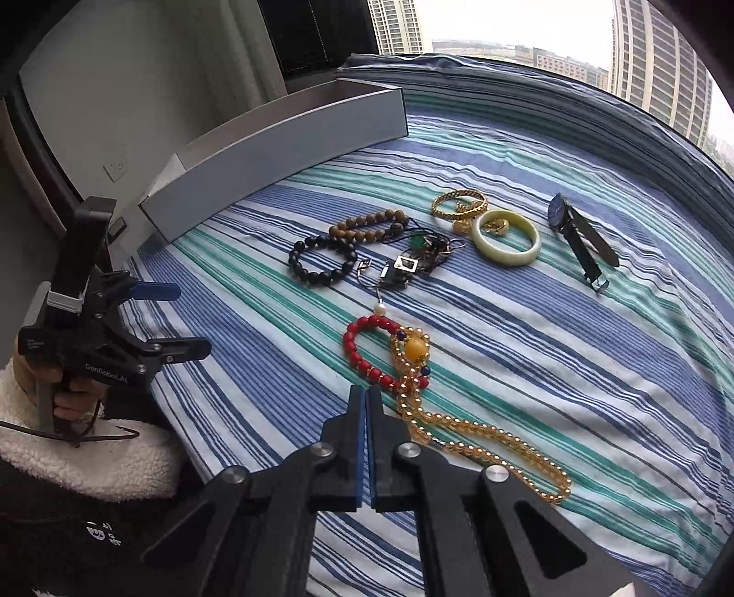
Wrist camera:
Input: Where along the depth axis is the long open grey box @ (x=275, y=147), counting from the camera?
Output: 37.0cm
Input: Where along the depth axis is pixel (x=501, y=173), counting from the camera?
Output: 32.7cm
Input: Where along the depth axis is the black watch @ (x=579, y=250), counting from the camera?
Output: 21.8cm
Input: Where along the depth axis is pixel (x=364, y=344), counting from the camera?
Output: 22.8cm
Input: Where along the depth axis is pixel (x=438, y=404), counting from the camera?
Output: 19.0cm
